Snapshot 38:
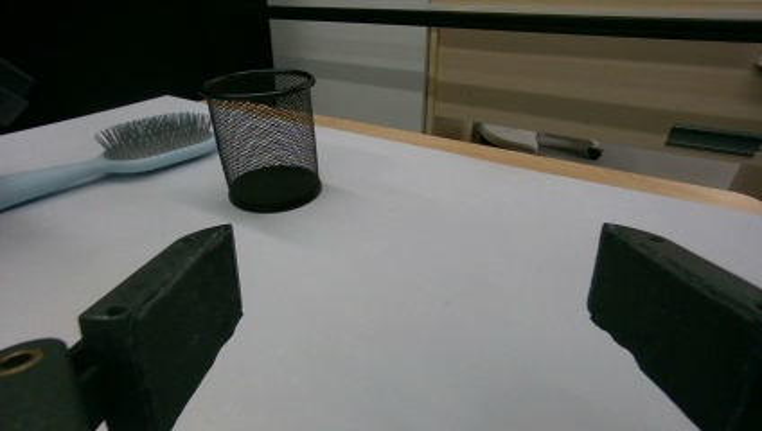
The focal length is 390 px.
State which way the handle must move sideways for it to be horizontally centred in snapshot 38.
Right
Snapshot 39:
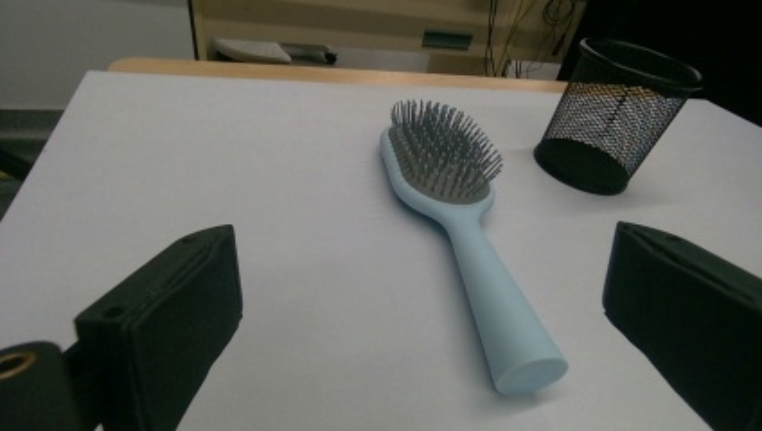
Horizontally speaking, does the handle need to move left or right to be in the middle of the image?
Left
